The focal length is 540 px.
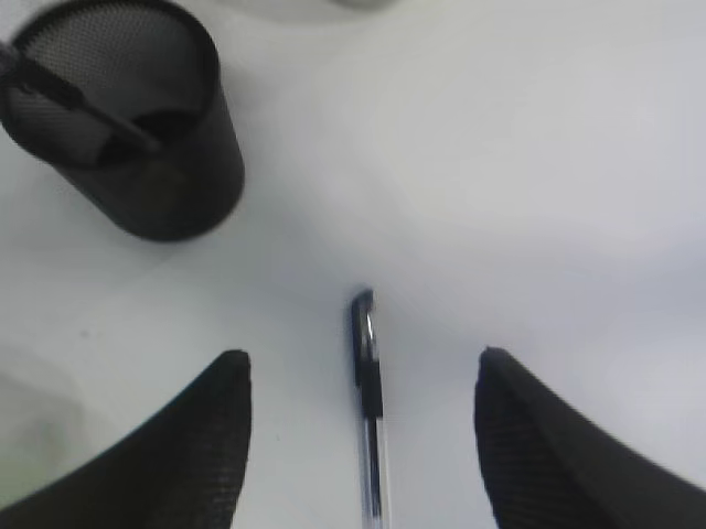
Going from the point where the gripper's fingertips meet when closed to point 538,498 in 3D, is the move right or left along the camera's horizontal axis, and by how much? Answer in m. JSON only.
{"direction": "right", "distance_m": 0.026}

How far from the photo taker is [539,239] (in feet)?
1.023

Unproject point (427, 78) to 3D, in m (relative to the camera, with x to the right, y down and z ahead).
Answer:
(0.046, -0.105, 0.338)

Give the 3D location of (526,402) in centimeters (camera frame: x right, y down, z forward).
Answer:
(2.9, 2.6, 9.2)

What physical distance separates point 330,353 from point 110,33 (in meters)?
0.179

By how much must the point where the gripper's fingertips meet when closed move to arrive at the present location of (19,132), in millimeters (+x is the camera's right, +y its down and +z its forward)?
(-123, -73, 77)

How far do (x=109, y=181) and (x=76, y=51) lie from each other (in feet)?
0.215

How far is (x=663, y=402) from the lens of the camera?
0.954ft

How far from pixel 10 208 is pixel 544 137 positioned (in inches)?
12.00

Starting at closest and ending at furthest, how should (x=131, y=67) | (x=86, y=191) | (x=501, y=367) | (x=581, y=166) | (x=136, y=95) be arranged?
(x=501, y=367) < (x=86, y=191) < (x=131, y=67) < (x=136, y=95) < (x=581, y=166)

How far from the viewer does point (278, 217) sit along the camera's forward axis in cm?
30.2

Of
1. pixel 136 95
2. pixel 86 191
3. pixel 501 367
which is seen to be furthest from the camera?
pixel 136 95

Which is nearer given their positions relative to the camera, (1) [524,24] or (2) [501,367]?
(2) [501,367]

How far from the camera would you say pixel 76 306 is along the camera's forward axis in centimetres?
27.9

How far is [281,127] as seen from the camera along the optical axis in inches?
12.58

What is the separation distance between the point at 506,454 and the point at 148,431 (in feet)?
0.204

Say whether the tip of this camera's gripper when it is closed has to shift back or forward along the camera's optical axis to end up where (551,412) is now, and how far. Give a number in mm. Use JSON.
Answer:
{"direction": "back", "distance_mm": 31}

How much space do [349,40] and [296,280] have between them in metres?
0.159

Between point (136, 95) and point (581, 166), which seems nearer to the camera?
point (136, 95)

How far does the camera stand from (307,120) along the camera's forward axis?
1.057 ft

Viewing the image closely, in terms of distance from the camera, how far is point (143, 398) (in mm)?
269

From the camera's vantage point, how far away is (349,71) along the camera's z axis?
335 mm

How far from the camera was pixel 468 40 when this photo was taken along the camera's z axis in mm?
350

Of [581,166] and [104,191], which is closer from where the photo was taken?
[104,191]

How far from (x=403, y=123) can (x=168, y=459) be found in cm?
27.6

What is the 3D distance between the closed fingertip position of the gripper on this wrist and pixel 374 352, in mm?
162

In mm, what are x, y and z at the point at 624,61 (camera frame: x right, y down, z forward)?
(176, -121, 355)
